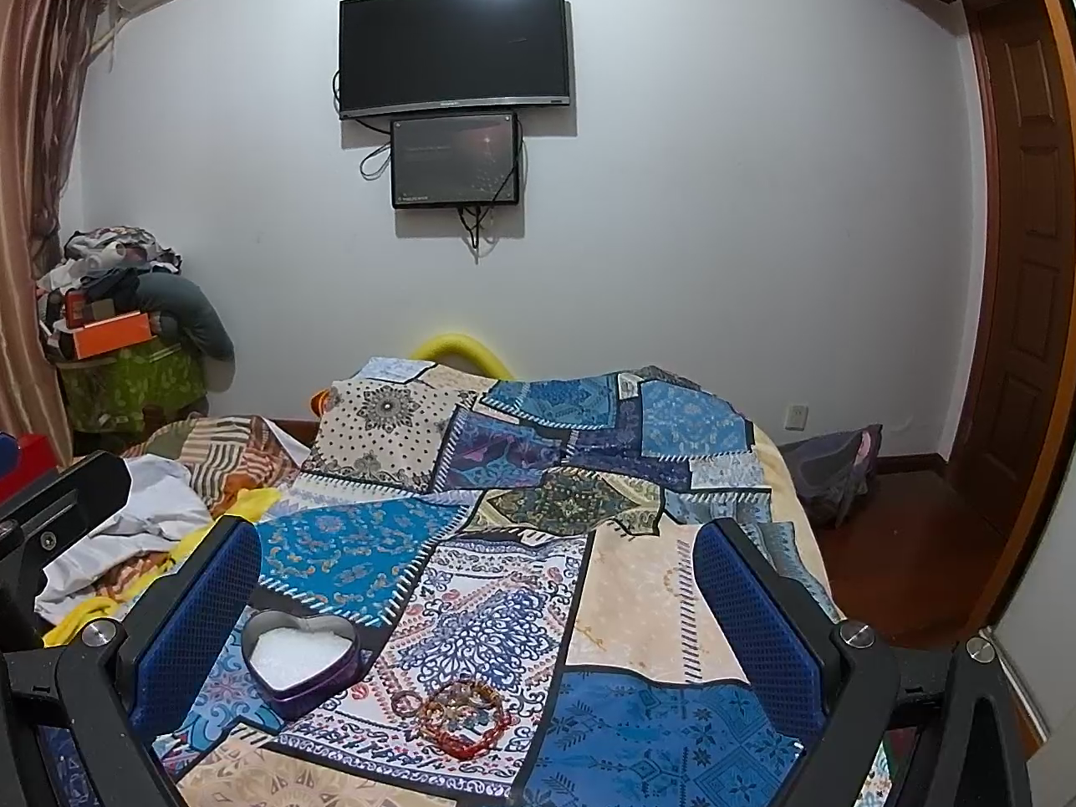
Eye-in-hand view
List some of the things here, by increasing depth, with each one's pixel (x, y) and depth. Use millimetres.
- red beaded bracelet: [438, 717]; 291 mm
- heart-shaped box: [292, 702]; 312 mm
- yellow cloth: [248, 505]; 746 mm
- gray bag: [829, 472]; 1362 mm
- orange box: [130, 329]; 1417 mm
- small black monitor: [456, 160]; 1466 mm
- white cloth: [68, 275]; 1532 mm

